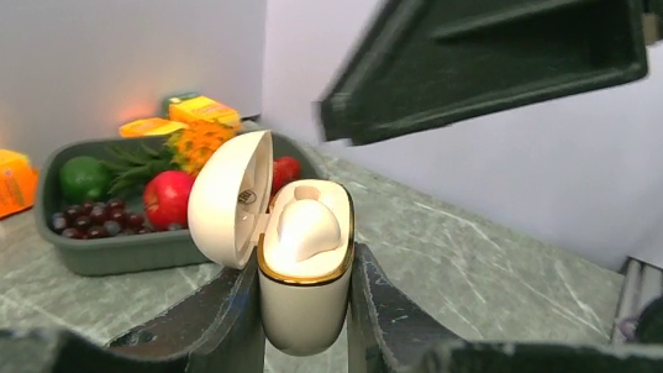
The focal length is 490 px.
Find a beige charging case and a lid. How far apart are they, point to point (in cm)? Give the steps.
Beige charging case: pixel (304, 241), depth ≈ 10.8 cm
Lid: pixel (230, 194), depth ≈ 10.5 cm
Difference in the image plane ≈ 1.9 cm
Depth difference = 10.8 - 10.5 = 0.3 cm
Distance = sqrt(difference in the image plane^2 + depth difference^2) = sqrt(1.9^2 + 0.3^2) = 1.9 cm
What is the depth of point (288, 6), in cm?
87.7
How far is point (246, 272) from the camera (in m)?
0.114
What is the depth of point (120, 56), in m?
0.735
